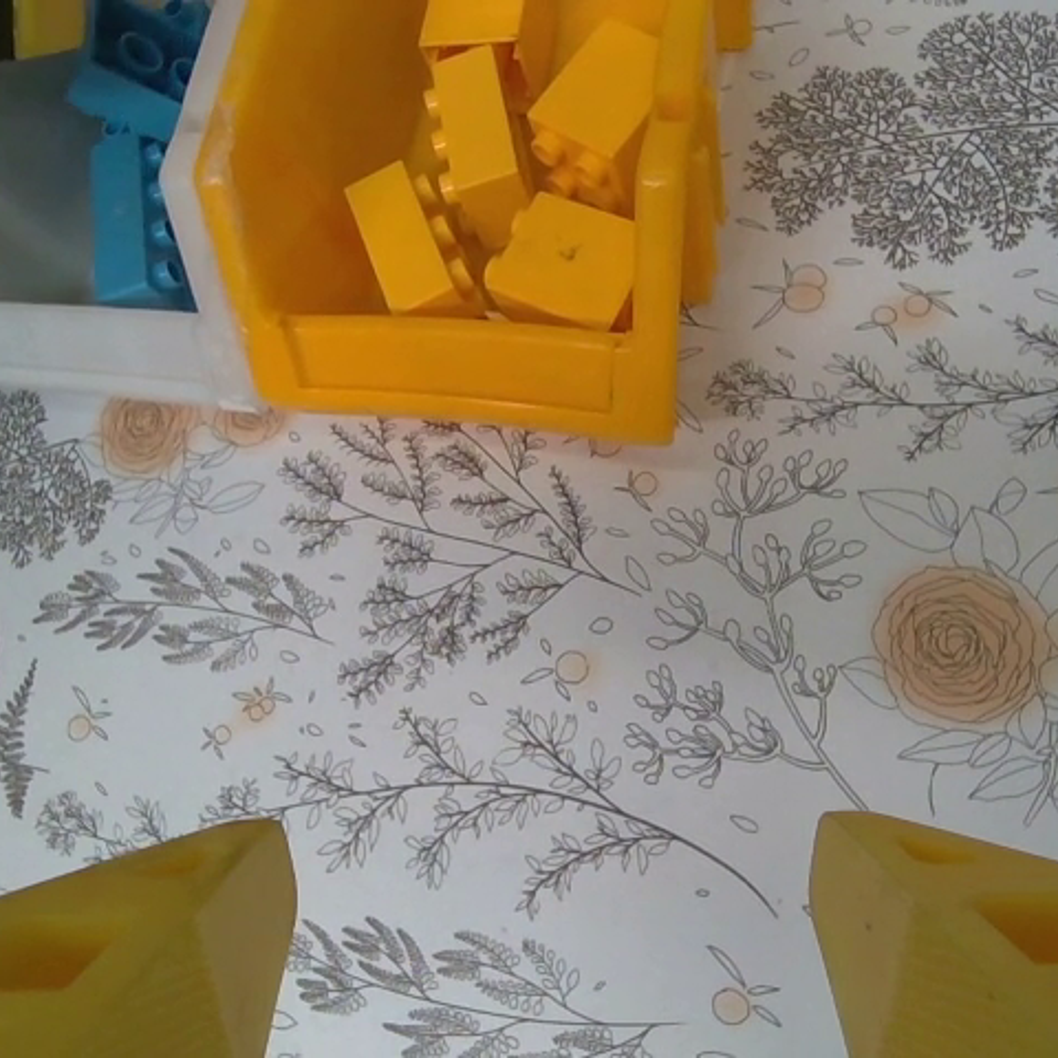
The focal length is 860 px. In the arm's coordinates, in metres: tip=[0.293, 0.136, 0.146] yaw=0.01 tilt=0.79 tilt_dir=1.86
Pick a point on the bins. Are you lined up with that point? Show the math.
Bins: at (450, 364)
Where the gripper would land if lowered vertically: (692, 829)
Error right in the image ≈ -0.049 m
Error up in the image ≈ 0.115 m
Image right, in the arm's axes = (cos(yaw), sin(yaw)) = (cos(0.01), sin(0.01)) = (1.000, 0.010)
Image up, in the arm's axes = (-sin(yaw), cos(yaw)) = (-0.010, 1.000)
Move = error right × image right + error up × image up = -0.049 × (1.000, 0.010) + 0.115 × (-0.010, 1.000) = (-0.050, 0.115) m
Goal = tip + move = (0.293, 0.136) + (-0.050, 0.115) = (0.243, 0.251) m
Distance to move = √((-0.050)² + 0.115²) = 0.125 m
Lined up (within 0.02 m)? 0.125 ≥ 0.02, so no
